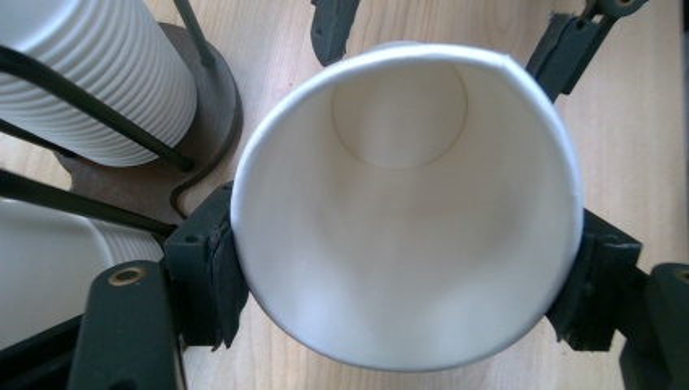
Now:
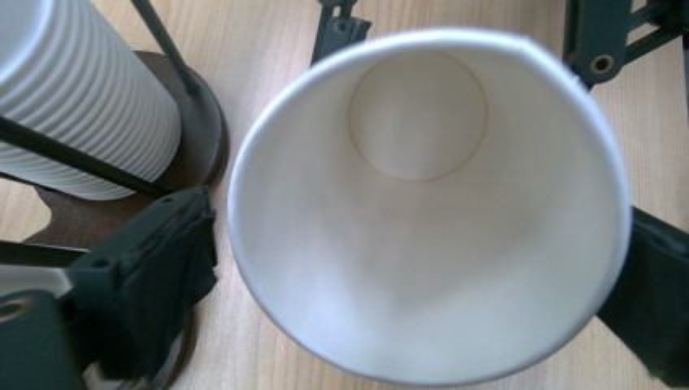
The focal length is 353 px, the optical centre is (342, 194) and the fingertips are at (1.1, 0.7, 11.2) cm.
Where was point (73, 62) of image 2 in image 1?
[105, 29]
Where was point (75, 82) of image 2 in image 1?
[105, 47]
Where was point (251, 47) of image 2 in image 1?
[263, 21]
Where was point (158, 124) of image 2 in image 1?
[177, 93]
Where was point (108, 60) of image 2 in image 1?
[135, 30]
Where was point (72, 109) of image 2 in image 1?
[103, 72]
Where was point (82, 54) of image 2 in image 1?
[112, 22]
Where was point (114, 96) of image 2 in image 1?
[138, 65]
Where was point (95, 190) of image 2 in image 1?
[116, 156]
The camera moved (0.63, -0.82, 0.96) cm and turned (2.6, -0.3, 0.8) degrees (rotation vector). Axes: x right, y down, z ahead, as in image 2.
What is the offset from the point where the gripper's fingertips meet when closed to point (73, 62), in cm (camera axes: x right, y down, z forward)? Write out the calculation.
Match in image 1: (105, 29)
Lens distortion: small
Without the rotation = (105, 29) rotated by (-2.6, 0.3, -0.8) degrees = (110, 52)
Shift in x = 110 − 73 = 37 px
Pixels from centre = 110 − 342 = -232 px
Depth = (focal length × move right − pixels from centre × move ahead) ÷ shift = (353 × 0.63 − (-232) × 0.96) ÷ 37 = (222.39 − (-222.72)) ÷ 37 = 445.11 ÷ 37 = 12.0 cm
Right of the camera ≈ -9.3 cm
Down from the camera ≈ -4.5 cm
Offset = (right, down, depth) − fingertips = (-9.3, -4.5, 12.0) − (1.1, 0.7, 11.2) = (-10.4, -5.2, 0.8) cm
Between the fingers? no
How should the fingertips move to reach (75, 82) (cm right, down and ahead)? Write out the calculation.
Match in image 1: (105, 47)
Lens distortion: small
Without the rotation = (105, 47) rotated by (-2.6, 0.3, -0.8) degrees = (110, 69)
Shift in x = 110 − 75 = 35 px
Pixels from centre = 110 − 342 = -232 px
Depth = (focal length × move right − pixels from centre × move ahead) ÷ shift = (353 × 0.63 − (-232) × 0.96) ÷ 35 = (222.39 − (-222.72)) ÷ 35 = 445.11 ÷ 35 = 12.7 cm
Right of the camera = (x − centre x) × depth ÷ focal length = (75 − 342) × 12.7 ÷ 353 = -9.6 cm
Down from the camera = (y − centre y) × depth ÷ focal length = (82 − 194) × 12.7 ÷ 353 = -4.0 cm
Offset = (right, down, depth) − fingertips = (-9.6, -4.0, 12.7) − (1.1, 0.7, 11.2) = (-10.7, -4.7, 1.5) cm
Between the fingers? no
